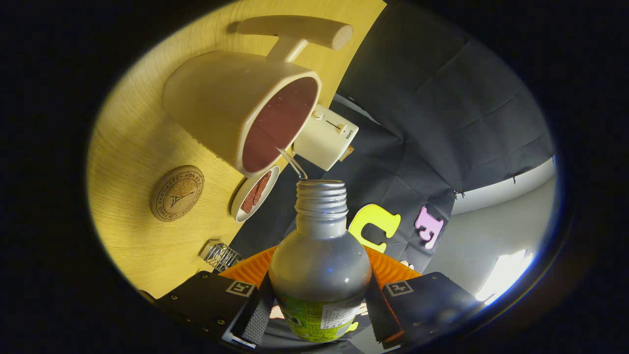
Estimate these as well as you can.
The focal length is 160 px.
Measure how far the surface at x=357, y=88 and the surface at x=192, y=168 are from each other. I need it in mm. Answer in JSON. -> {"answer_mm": 914}
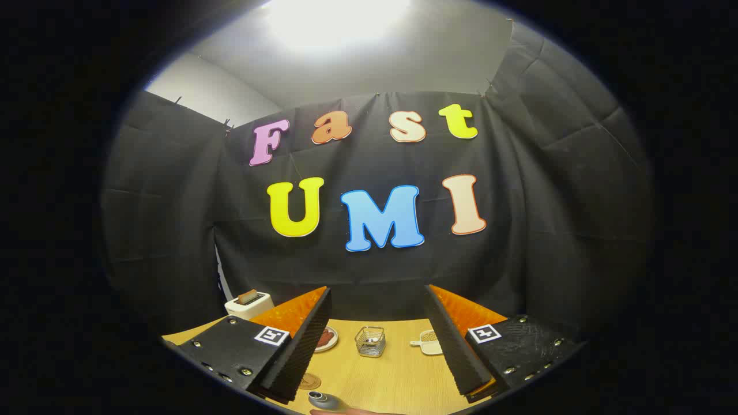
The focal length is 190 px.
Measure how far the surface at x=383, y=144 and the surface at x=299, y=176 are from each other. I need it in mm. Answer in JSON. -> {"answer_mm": 441}
